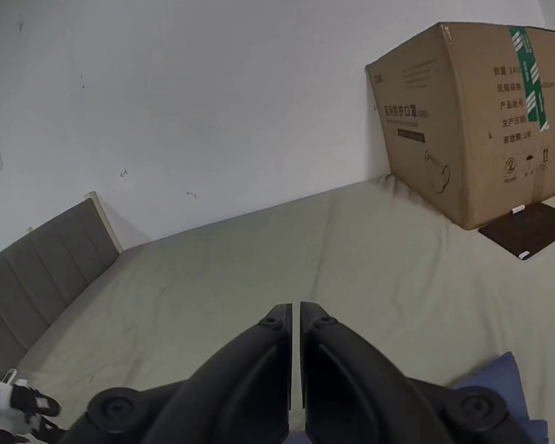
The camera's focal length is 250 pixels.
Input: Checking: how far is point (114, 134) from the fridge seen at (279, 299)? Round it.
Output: fridge not found
Input: Do you have the big cardboard box in sight? Return a boolean.
Output: true
Input: Can you tell how far point (264, 200) is from the camera? Roughly is fine.
Output: approximately 1156 mm
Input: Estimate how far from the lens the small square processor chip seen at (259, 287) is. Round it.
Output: small square processor chip not visible
